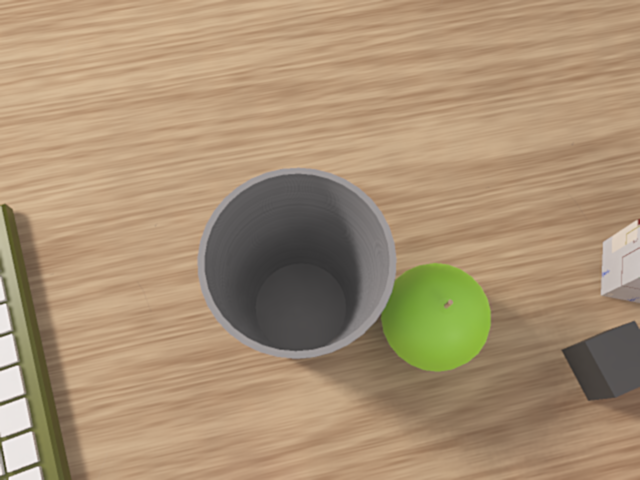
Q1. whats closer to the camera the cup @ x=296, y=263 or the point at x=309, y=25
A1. the cup @ x=296, y=263

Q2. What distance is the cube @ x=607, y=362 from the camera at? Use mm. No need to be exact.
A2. roughly 317 mm

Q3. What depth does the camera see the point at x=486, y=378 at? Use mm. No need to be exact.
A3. roughly 346 mm

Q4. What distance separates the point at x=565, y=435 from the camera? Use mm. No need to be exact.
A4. roughly 336 mm

